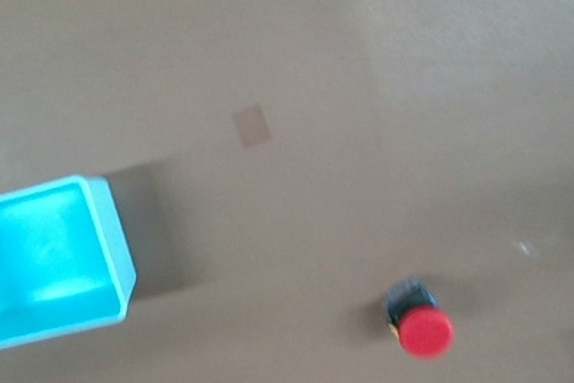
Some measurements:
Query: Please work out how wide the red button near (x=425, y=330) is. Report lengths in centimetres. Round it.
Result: 4 centimeters
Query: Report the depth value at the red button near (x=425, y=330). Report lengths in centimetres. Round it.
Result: 40 centimeters
